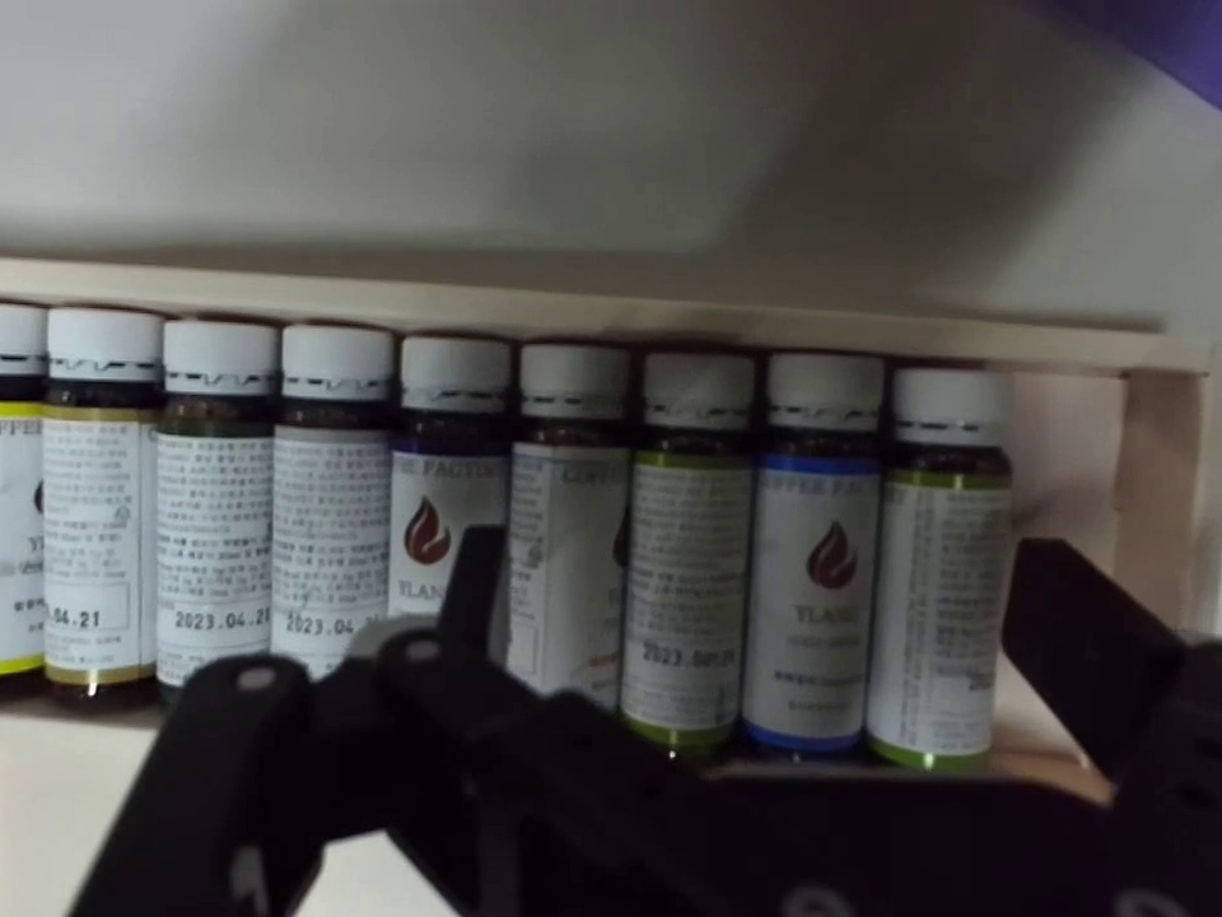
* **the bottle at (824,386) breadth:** 22 mm
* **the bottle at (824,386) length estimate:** 75 mm
